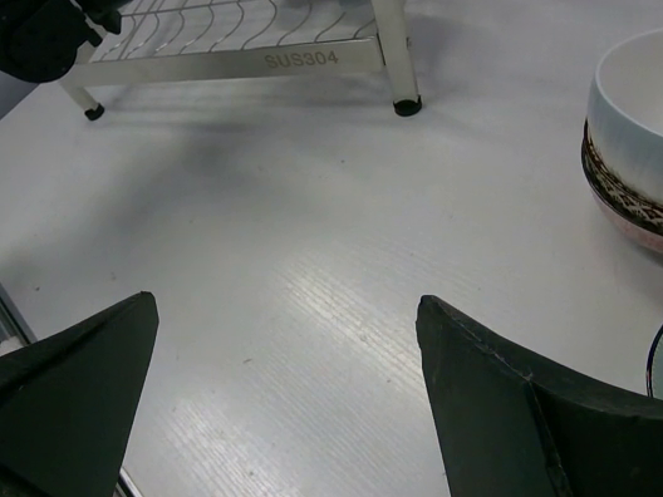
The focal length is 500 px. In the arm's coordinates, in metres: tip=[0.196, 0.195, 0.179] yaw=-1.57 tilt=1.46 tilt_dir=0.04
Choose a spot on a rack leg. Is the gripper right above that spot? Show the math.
Rack leg: pixel (389, 25)
Spot straight below the gripper: (402, 432)
Offset right in the image ~ 0.035 m (as if seen from straight overhead; perspective puts the point's pixel left of the landing spot)
Offset up in the image ~ 0.265 m
Image right, in the arm's axes = (cos(yaw), sin(yaw)) = (cos(-1.57), sin(-1.57)) = (0.001, -1.000)
Image up, in the arm's axes = (-sin(yaw), cos(yaw)) = (1.000, 0.001)
Move = offset right * image right + offset up * image up = 0.035 * (0.001, -1.000) + 0.265 * (1.000, 0.001) = (0.265, -0.035) m
Goal = tip + move = (0.196, 0.195) + (0.265, -0.035) = (0.461, 0.160) m
Distance to move = sqrt(0.265**2 + (-0.035)**2) = 0.267 m
Lined up (within 0.02 m)? 0.267 >= 0.02, so no
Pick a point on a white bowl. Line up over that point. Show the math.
White bowl: pixel (641, 94)
Spot straight below the gripper: (402, 432)
Offset right in the image ~ 0.155 m
Offset up in the image ~ 0.137 m
Image right, in the arm's axes = (cos(yaw), sin(yaw)) = (cos(-1.57), sin(-1.57)) = (0.001, -1.000)
Image up, in the arm's axes = (-sin(yaw), cos(yaw)) = (1.000, 0.001)
Move = offset right * image right + offset up * image up = 0.155 * (0.001, -1.000) + 0.137 * (1.000, 0.001) = (0.137, -0.155) m
Goal = tip + move = (0.196, 0.195) + (0.137, -0.155) = (0.333, 0.040) m
Distance to move = sqrt(0.137**2 + (-0.155)**2) = 0.207 m
Already lined up (within 0.02 m)? 0.207 >= 0.02, so no
